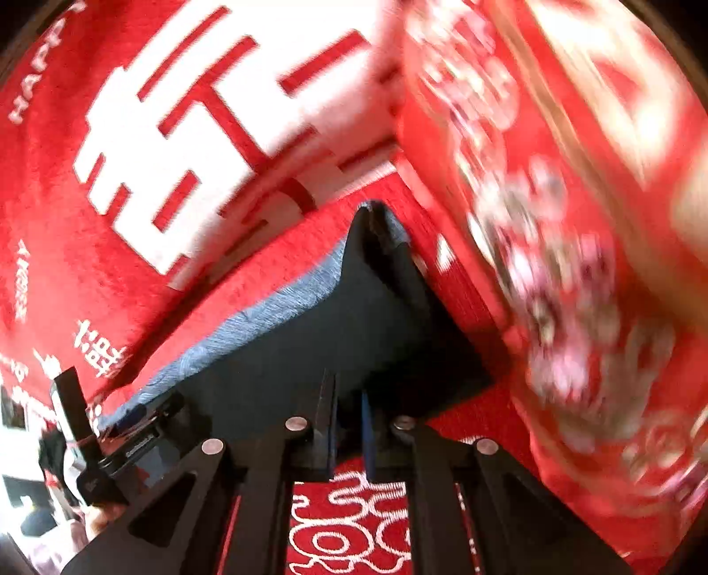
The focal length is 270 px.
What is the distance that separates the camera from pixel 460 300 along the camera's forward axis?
0.197 metres

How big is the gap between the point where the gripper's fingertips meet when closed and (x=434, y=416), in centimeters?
8.3

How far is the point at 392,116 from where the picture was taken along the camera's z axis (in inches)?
8.23

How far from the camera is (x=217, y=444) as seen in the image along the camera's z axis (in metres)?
0.067

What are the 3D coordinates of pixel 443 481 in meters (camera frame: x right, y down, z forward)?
(0.023, 0.043, 0.053)

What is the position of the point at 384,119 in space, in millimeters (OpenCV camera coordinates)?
(33, -171, 211)

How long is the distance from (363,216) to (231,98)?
15.2 cm

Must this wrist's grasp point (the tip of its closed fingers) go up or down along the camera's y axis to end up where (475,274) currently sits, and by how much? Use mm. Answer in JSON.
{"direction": "up", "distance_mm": 58}

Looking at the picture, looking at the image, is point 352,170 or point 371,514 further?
point 352,170

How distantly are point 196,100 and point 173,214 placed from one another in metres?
0.112

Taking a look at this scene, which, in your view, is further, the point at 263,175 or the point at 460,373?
the point at 263,175

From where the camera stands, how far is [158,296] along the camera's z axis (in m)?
0.270

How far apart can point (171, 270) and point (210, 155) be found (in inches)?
5.43

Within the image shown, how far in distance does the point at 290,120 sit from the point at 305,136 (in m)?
0.022

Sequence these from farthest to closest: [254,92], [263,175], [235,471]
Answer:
[263,175] → [254,92] → [235,471]

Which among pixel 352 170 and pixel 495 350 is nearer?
pixel 495 350

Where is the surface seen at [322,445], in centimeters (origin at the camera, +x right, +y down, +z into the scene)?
(-0.8, 4.2, 7.4)

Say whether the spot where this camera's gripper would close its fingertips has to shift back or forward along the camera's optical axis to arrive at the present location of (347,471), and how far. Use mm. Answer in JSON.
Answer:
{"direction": "forward", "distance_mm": 60}

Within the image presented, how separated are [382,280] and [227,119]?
18.3 cm

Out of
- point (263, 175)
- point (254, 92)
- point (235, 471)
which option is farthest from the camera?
point (263, 175)

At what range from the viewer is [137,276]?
238mm

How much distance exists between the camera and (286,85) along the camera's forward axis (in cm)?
16.2

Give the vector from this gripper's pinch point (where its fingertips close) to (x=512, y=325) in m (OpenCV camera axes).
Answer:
(0.109, -0.022, 0.031)

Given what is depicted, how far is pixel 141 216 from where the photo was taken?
203 mm

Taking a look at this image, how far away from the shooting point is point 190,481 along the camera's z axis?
53 millimetres

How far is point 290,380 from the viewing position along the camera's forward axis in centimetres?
20.5

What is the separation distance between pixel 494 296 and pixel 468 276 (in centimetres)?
2.9
